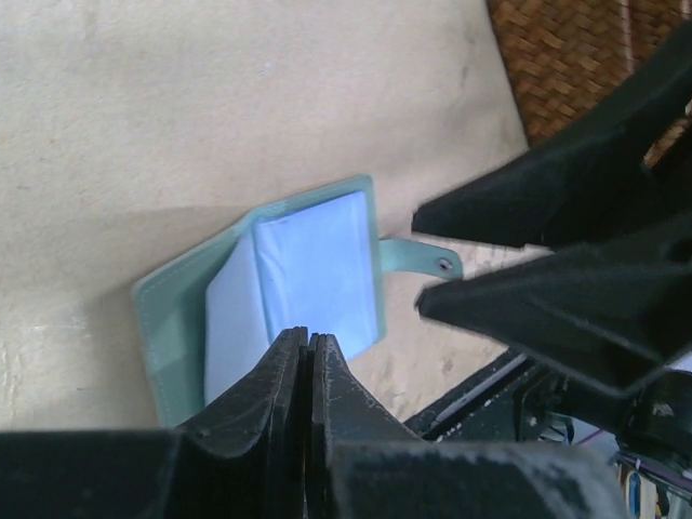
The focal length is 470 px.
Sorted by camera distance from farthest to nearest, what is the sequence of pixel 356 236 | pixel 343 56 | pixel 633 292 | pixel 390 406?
pixel 390 406 → pixel 356 236 → pixel 343 56 → pixel 633 292

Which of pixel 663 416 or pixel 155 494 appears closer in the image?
pixel 155 494

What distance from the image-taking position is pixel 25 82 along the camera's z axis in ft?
0.490

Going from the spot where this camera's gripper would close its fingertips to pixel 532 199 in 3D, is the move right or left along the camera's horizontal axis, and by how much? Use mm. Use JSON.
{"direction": "right", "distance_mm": 88}

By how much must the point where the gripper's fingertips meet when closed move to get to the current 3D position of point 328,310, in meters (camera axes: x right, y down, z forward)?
(0.001, 0.003, 0.107)

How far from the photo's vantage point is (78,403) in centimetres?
18.1

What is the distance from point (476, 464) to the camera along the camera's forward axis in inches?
1.23

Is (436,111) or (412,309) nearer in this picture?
(436,111)

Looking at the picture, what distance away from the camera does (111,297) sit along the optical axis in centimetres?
18.2

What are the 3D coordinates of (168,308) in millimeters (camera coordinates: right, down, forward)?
(-76, 21, 198)

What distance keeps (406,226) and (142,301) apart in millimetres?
166

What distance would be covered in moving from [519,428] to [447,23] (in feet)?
1.206

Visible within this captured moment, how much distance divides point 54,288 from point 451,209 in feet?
0.520

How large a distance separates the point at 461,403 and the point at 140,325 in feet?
0.931

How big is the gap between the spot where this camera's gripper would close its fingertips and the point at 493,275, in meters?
0.067

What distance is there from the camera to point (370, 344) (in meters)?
0.285

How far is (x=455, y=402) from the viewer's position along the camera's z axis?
38.3 centimetres

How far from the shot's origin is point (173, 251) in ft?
0.642

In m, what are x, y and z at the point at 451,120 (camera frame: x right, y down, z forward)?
(0.068, -0.090, 0.303)

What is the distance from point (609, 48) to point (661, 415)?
32.0 centimetres

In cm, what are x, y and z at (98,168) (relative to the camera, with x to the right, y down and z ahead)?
(-9.1, -3.4, 16.9)

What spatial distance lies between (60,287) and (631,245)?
0.195 metres

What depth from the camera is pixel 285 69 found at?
0.703ft

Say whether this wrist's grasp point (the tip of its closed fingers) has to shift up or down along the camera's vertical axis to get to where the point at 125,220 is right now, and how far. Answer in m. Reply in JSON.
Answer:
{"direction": "up", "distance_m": 0.041}

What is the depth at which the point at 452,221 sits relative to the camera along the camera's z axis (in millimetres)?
204

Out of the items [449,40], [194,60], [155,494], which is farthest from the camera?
[449,40]

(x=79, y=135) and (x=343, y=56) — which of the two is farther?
(x=343, y=56)
